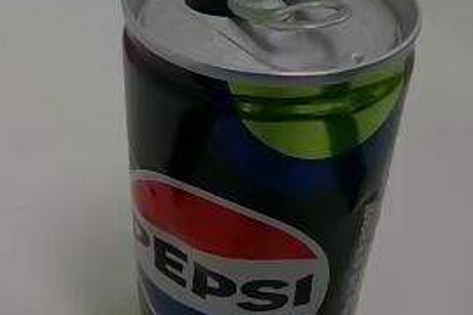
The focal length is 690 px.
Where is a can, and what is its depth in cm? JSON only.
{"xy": [263, 121], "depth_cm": 10.6}
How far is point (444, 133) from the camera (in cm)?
26.4
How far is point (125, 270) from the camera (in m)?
0.203
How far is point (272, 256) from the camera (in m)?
0.124
